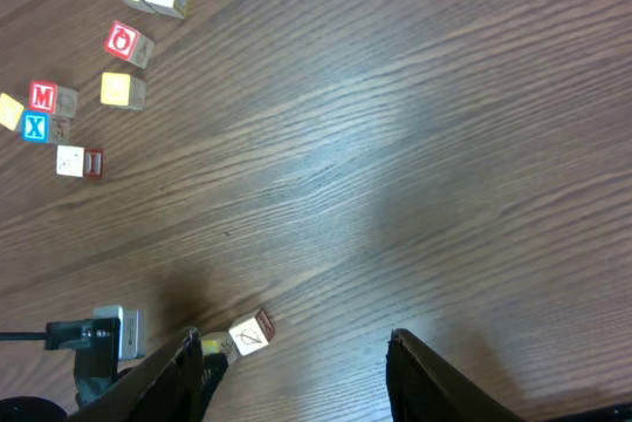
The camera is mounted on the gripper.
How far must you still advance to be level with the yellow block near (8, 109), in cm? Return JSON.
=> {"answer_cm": 32.9}
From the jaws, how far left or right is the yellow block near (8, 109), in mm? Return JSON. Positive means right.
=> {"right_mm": -301}
